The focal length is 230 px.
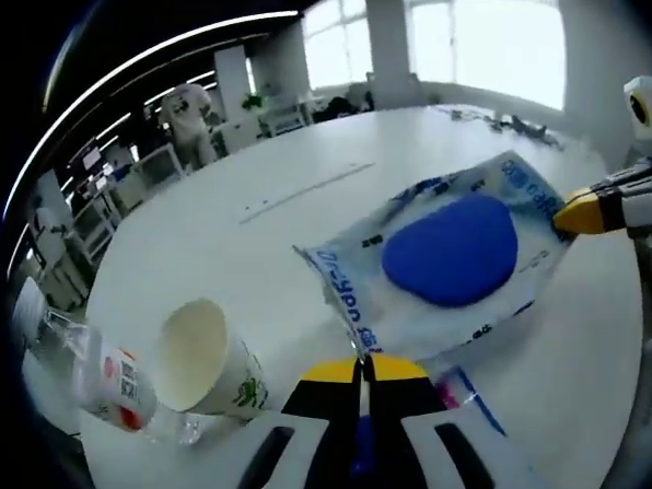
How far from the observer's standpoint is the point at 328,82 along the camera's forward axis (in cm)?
310.2

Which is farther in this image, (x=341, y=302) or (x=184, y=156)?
(x=184, y=156)

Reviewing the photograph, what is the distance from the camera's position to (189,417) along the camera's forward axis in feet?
0.423

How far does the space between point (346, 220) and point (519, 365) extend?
0.265m

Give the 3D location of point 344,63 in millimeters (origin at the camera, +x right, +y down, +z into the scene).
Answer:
(154, -2662, 2658)

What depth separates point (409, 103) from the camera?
1.271m

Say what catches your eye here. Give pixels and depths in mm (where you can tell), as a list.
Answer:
- white counter (257, 242): 315 mm
- clear plastic bottle (99, 375)
- paper cup (207, 358): 107 mm
- clear packet (443, 269)

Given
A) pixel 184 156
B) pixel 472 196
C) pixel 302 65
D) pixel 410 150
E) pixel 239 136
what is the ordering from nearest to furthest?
pixel 472 196 → pixel 410 150 → pixel 184 156 → pixel 239 136 → pixel 302 65

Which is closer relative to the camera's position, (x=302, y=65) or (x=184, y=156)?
(x=184, y=156)

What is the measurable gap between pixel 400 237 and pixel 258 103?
11.682 ft

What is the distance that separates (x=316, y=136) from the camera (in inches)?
29.16

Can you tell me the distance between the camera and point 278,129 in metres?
2.877

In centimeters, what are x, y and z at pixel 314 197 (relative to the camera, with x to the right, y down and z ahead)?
(-2.0, -7.8, 38.1)

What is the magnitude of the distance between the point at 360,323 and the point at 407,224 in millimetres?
85

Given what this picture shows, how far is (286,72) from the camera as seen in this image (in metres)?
3.675

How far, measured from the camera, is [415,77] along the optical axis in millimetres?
1199

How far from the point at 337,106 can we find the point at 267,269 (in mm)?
2526

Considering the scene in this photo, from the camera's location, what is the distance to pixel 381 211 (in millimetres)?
180
